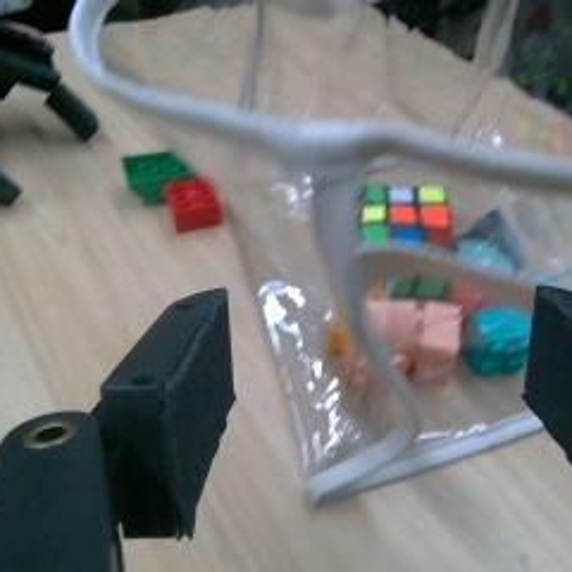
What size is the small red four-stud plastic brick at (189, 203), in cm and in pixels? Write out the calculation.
Real span ≈ 2.9 cm
Edges: (171, 208), (214, 197)
Apparent span = √((214 − 171)² + (208 − 197)²) = 44 px
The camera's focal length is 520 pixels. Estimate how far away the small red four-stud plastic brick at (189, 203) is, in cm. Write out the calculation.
Depth = focal length × real span / apparent span = 520 × 2.9 / 44 = 34.3 cm
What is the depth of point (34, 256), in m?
0.319
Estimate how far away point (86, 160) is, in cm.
39.2
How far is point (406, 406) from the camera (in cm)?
19.7
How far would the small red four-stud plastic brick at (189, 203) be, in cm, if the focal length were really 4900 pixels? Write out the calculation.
Depth = focal length × real span / apparent span = 4900 × 2.9 / 44 = 323.0 cm
